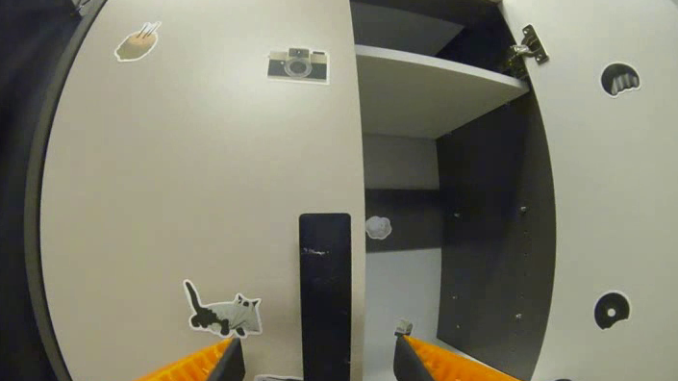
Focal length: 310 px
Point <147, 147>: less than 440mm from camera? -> yep
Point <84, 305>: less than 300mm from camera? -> yep
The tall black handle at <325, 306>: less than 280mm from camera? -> yep
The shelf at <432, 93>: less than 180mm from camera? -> nope
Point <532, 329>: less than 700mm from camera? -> yep
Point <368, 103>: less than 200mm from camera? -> nope
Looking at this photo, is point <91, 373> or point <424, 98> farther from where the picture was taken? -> point <424, 98>
